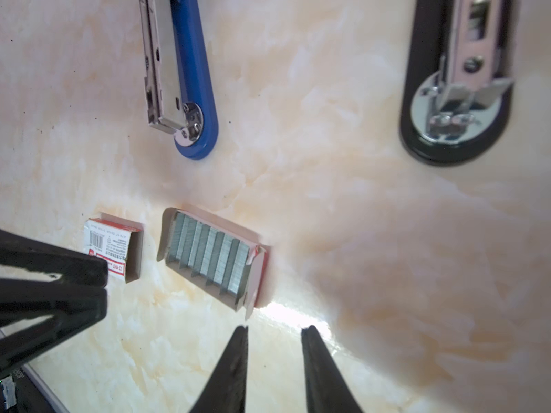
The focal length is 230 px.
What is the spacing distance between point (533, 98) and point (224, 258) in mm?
163

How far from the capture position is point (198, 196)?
0.166 m

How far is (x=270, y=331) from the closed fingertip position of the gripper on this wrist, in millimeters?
48

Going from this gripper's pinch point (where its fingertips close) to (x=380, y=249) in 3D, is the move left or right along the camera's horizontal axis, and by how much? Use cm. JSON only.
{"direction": "right", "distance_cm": 5.2}

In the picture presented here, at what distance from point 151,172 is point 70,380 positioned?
9.54 inches

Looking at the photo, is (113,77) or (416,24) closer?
(416,24)

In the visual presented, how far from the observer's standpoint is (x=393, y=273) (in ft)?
0.357

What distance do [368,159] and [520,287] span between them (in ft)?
0.244

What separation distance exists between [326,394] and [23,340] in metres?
0.109

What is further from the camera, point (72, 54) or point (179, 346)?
point (72, 54)

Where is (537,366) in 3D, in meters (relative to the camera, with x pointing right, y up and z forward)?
(0.098, -0.056, 0.087)

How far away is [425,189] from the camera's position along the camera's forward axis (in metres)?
0.104

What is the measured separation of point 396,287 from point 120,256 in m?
0.202

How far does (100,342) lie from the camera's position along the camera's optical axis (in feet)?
0.730

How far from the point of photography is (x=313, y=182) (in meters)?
0.127

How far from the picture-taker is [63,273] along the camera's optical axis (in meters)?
0.100

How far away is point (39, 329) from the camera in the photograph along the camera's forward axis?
87 millimetres

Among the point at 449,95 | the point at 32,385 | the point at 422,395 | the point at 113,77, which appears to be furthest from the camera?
the point at 32,385

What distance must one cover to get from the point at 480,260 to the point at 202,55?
19.3cm

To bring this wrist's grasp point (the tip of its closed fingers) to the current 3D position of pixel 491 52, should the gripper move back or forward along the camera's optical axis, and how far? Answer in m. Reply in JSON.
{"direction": "back", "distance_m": 0.024}

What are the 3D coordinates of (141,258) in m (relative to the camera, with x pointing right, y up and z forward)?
(-0.114, -0.042, 0.196)

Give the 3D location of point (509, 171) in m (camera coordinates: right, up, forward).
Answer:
(0.091, 0.013, 0.091)

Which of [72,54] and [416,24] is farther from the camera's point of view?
[72,54]

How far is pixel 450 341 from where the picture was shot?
99 millimetres

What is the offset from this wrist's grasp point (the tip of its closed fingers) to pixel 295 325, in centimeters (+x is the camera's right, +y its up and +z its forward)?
(1.3, -1.2, 3.7)

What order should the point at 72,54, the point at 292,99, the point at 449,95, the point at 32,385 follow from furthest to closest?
the point at 32,385 > the point at 72,54 > the point at 292,99 > the point at 449,95

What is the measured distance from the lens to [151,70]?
14.2 cm
